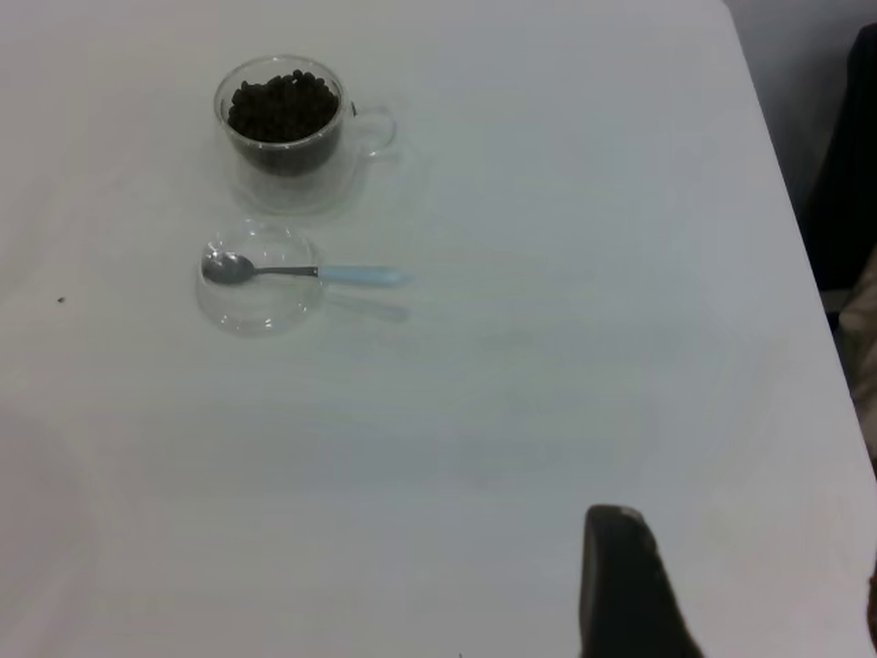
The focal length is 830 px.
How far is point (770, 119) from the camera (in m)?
0.939
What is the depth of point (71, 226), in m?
0.590
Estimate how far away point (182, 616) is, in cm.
44.9
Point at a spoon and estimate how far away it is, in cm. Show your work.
Location: (226, 267)
Edges: (201, 268), (401, 271)
Apparent size = √((401 - 201)² + (271 - 268)²) = 200 px
Actual size ≈ 13.5 cm
Distance from the camera = focal length · actual size / apparent size = 830 · 13.5 / 200 = 56.0 cm
